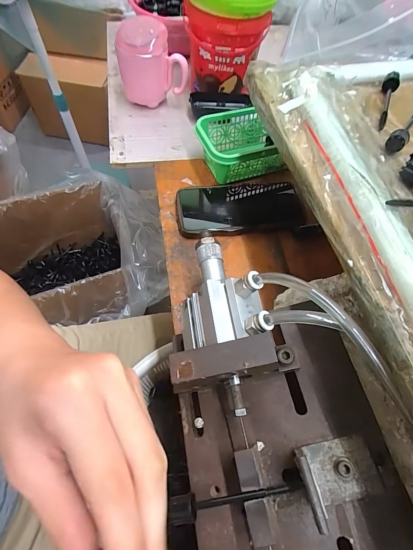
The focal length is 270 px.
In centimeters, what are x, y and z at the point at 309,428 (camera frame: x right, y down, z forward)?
(7.8, 11.7, 20.8)

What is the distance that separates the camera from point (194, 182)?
15.47 inches

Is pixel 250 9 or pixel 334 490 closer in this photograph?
pixel 334 490

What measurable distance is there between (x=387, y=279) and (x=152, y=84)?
0.47 metres

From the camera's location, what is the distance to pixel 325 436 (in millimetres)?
204

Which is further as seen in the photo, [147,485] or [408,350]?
[408,350]

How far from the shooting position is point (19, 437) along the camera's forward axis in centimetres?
12.3

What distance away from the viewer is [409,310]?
15.2 centimetres

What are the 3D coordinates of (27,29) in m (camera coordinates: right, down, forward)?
(-0.507, -0.697, 0.786)

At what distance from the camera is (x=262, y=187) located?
1.378ft

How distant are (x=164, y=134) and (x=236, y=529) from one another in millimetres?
493

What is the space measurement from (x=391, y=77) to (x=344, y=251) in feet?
0.74

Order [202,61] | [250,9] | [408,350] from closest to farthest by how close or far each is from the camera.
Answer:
[408,350]
[250,9]
[202,61]

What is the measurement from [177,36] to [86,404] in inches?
25.53

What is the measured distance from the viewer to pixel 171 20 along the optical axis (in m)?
0.50

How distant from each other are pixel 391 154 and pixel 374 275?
0.13 m

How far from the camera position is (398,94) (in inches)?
11.21

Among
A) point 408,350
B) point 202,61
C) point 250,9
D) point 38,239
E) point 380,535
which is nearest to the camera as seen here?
point 408,350

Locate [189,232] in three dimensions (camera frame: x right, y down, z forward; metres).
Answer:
(-0.020, -0.053, 0.342)

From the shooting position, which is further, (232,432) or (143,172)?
(143,172)

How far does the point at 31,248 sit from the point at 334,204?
0.90m

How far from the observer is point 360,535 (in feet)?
0.58

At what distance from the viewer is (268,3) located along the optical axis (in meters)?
0.38
